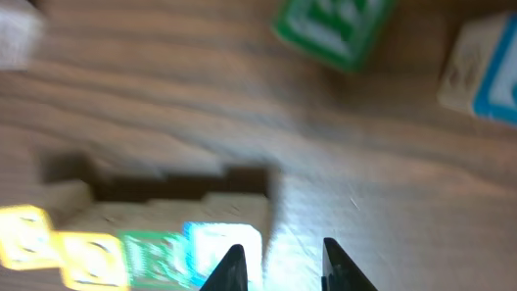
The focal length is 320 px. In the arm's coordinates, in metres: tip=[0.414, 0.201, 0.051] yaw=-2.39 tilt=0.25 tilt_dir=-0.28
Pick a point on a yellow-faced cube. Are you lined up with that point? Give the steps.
Yellow-faced cube: at (94, 271)
Going straight down, the gripper lands at: (291, 200)
Offset right in the picture: about -0.084 m
Offset up in the picture: about -0.028 m
Picture right, in the arm's axes = (cos(yaw), sin(yaw)) = (cos(-2.39), sin(-2.39)) = (-0.731, -0.683)
Picture up, in the arm's axes = (-sin(yaw), cos(yaw)) = (0.683, -0.731)
Move = offset right * picture right + offset up * picture up = -0.084 * (-0.731, -0.683) + (-0.028) * (0.683, -0.731) = (0.042, 0.078) m
Goal = tip + move = (0.414, 0.201) + (0.042, 0.078) = (0.456, 0.279) m
Length of the move = sqrt(0.042^2 + 0.078^2) = 0.089 m
Lined up (within 0.02 m)? 0.089 >= 0.02, so no
